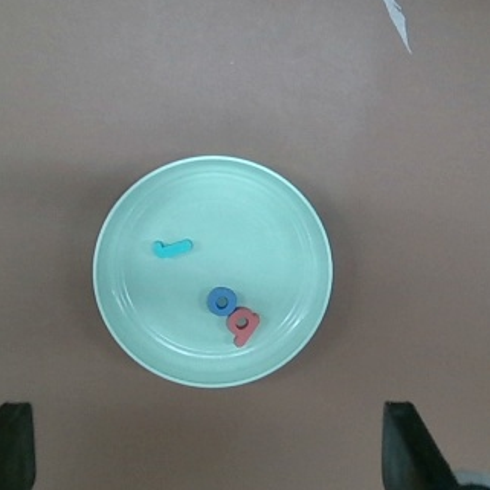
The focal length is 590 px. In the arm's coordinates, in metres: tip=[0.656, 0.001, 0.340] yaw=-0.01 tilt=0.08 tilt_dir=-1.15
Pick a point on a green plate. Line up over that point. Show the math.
Green plate: at (258, 237)
Where the gripper would land: (221, 199)
Offset right in the picture ≈ 0.031 m
Offset up in the picture ≈ -0.034 m
Picture right, in the arm's axes = (cos(yaw), sin(yaw)) = (cos(-0.01), sin(-0.01)) = (1.000, -0.010)
Picture up, in the arm's axes = (-sin(yaw), cos(yaw)) = (0.010, 1.000)
Move = offset right * picture right + offset up * picture up = 0.031 * (1.000, -0.010) + (-0.034) * (0.010, 1.000) = (0.031, -0.034) m
New position = tip + move = (0.656, 0.001) + (0.031, -0.034) = (0.687, -0.033) m
Distance to move = sqrt(0.031^2 + (-0.034)^2) = 0.046 m
Lined up already (within 0.02 m)? 0.046 >= 0.02, so no
